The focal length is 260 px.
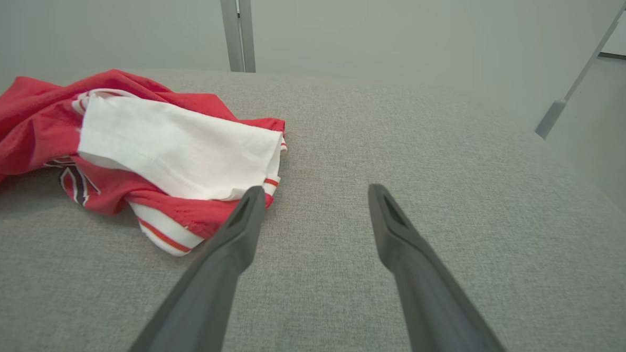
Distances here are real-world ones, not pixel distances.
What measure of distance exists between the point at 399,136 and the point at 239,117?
0.607ft

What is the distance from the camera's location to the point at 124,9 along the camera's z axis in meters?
0.63

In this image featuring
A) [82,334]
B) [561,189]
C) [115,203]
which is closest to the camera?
[82,334]

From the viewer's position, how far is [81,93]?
0.17m

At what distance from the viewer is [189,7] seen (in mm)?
638

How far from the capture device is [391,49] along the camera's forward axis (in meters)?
0.71

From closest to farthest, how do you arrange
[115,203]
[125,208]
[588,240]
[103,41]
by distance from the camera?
[115,203] → [125,208] → [588,240] → [103,41]

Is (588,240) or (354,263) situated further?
(588,240)

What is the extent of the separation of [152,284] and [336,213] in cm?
13.6

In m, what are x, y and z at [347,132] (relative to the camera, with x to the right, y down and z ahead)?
(0.039, -0.049, 0.295)

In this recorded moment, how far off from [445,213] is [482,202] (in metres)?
0.04

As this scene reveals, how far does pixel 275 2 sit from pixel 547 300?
2.438ft

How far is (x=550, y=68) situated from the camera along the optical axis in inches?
29.09

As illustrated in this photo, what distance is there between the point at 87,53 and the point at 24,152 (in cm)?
78.3

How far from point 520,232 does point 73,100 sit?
35.0cm

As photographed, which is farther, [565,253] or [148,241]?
[565,253]

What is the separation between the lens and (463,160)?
277 mm

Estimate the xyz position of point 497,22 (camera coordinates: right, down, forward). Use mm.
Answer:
(480, -398, 661)

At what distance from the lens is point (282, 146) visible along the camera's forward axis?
227mm

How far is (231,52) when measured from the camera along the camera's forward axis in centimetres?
71.4

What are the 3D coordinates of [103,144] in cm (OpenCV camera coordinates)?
(-12.8, -1.9, 15.2)

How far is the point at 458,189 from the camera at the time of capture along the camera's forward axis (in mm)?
242

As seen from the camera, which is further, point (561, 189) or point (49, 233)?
point (561, 189)
